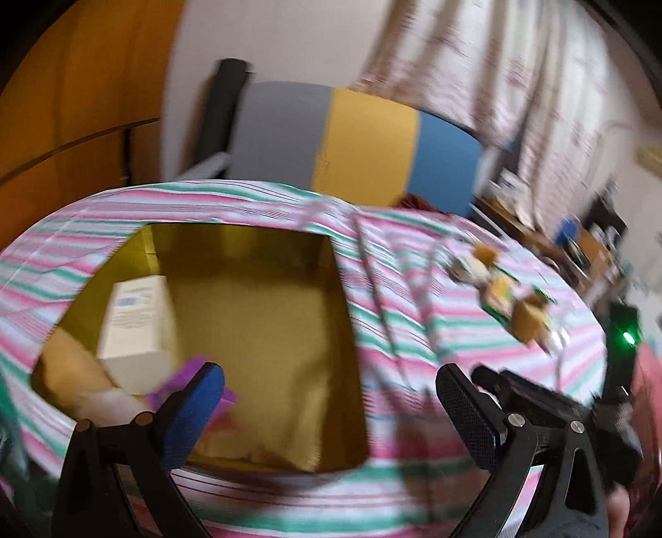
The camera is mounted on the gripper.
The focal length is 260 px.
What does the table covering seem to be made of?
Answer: Fabric, by the look of it.
Guess how far the white carton near x=137, y=315 is from the lens.
Answer: 0.159 m
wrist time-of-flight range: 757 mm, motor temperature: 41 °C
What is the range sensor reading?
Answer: 757 mm
Camera distance of the striped tablecloth near x=414, y=331?
Answer: 0.285 m
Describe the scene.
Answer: A table with a pink, green and white striped covering holds an open gold container with a few items inside, and a cluster of small objects sits further back. Black gripper jaws reach in from the bottom edge. Behind the table are a grey, yellow and blue panel and patterned curtains.
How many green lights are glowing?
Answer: One green light is glowing.
Is the distance from the camera to point x=207, y=488 greater than the distance to the gold box near x=248, y=236?
Answer: no
Can you tell how far point x=418, y=344 is from the camera?
Answer: 0.268 m
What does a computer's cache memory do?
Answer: Stores frequently used data for quick access.
